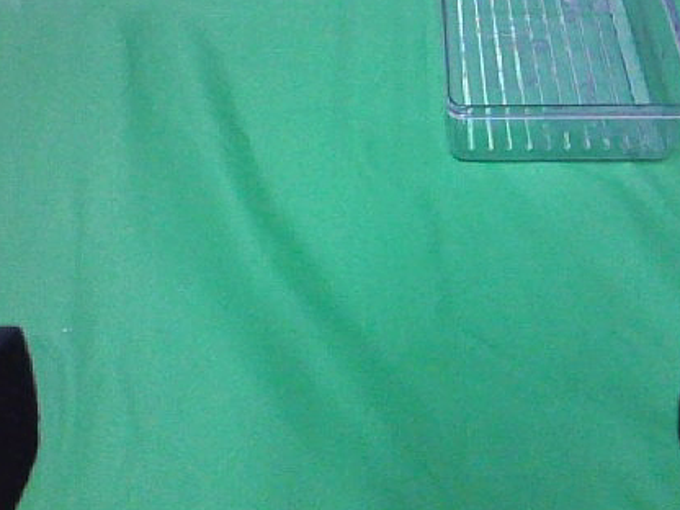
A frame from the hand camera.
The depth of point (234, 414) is 37.9 cm.
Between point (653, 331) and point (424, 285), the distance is 11.1 cm.
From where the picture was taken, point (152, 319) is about 40.6 cm away.
